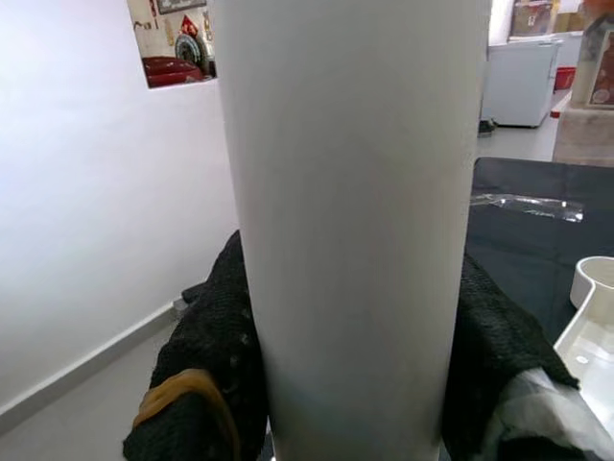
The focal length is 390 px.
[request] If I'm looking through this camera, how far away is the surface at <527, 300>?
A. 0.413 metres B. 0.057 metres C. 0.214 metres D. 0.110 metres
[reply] A.
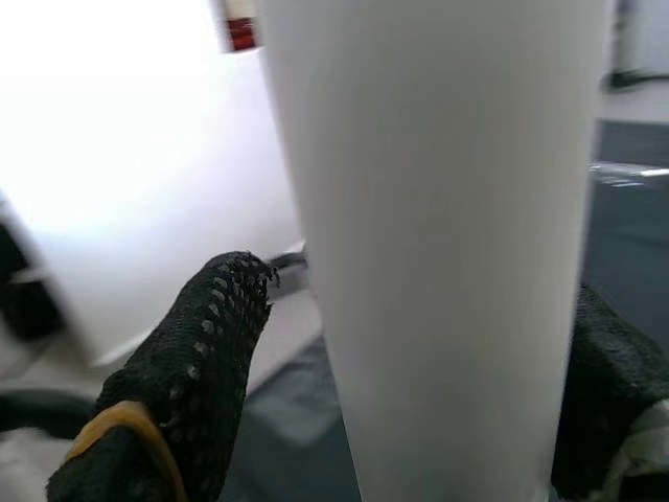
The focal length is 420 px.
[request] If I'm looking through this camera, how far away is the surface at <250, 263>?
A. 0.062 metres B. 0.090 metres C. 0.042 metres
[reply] B.
